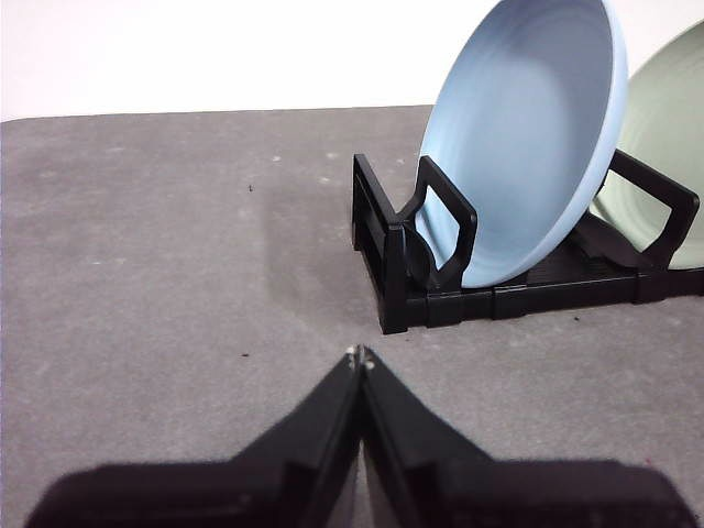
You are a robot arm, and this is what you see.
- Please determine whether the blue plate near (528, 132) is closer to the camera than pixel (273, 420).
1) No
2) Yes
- 1)
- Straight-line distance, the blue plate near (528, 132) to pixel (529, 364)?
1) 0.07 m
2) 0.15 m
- 2)
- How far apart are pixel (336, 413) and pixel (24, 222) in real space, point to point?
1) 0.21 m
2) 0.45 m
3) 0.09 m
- 2)
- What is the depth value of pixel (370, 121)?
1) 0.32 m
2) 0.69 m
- 2)
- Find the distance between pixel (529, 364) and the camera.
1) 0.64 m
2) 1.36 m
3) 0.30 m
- 3)
